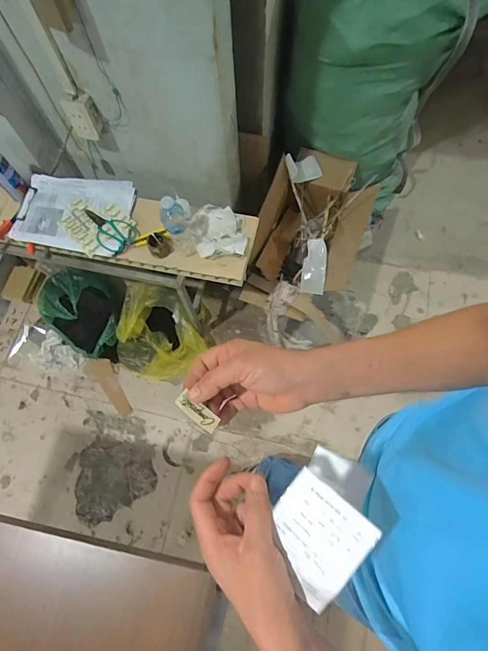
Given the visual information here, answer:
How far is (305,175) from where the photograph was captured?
1368 mm

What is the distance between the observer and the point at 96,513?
4.295ft

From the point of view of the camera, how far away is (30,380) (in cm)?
149.7

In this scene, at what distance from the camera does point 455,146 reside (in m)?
1.725

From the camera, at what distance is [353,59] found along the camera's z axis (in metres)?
1.073

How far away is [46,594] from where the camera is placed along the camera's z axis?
1.003 meters

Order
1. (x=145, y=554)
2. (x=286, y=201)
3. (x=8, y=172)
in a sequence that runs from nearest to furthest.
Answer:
1. (x=145, y=554)
2. (x=8, y=172)
3. (x=286, y=201)

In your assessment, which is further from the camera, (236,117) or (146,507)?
(146,507)

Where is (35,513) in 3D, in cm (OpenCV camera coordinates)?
(-72.1, 65.1, 131.3)

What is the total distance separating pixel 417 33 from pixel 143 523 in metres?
1.677

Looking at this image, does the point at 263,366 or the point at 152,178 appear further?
the point at 152,178

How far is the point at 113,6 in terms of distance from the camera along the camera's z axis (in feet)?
2.564

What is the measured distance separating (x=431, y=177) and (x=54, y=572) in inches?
78.68

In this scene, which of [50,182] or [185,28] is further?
[50,182]

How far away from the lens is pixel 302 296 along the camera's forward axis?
126.8cm

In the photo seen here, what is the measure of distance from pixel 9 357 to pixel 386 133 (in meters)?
1.660

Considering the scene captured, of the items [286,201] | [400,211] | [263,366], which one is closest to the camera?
[263,366]

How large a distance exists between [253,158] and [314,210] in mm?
339

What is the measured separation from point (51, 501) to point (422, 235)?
5.810ft

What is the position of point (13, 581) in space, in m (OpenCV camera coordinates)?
(-0.594, 0.658, 0.976)

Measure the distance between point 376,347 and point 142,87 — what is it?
3.012 feet

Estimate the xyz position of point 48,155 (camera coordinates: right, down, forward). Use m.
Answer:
(-0.604, -0.523, 1.170)

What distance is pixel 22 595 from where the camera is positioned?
0.969 metres
